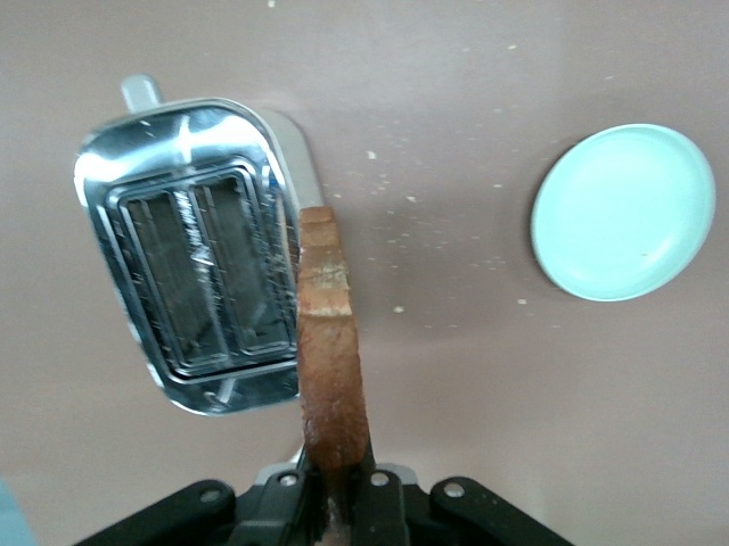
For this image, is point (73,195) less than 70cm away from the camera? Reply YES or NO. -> YES
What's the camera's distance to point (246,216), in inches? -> 12.9in
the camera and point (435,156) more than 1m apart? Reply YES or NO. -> NO
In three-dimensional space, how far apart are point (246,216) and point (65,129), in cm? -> 29.9cm
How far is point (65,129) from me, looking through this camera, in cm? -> 47.1cm
